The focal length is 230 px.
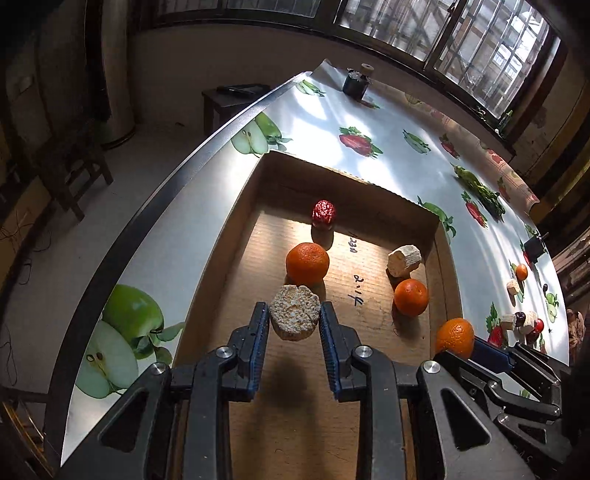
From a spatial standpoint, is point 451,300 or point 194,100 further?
point 194,100

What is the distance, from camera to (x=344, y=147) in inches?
11.95

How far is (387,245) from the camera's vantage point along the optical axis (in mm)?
217

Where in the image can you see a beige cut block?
(404,260)

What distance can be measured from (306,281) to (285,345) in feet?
0.158

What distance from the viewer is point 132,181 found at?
104.8 centimetres

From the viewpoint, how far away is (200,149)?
0.228m

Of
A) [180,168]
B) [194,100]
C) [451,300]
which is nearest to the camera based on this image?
[451,300]

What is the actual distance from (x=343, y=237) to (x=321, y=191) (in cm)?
5.0

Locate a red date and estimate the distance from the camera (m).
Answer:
(323,213), 0.193 m

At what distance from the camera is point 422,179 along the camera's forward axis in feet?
1.046

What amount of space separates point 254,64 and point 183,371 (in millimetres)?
1395

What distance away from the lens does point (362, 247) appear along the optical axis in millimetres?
207

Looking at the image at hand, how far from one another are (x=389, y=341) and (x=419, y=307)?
0.124 feet

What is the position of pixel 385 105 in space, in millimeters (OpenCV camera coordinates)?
(242, -379, 478)

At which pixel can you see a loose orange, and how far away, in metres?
(307, 263), 0.156 metres

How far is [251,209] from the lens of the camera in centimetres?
19.6

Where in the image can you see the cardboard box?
(236, 236)

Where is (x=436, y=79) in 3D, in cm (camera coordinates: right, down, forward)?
(76.3, -90.7, 77.2)

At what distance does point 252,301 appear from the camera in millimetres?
159

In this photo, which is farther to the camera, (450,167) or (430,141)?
(430,141)
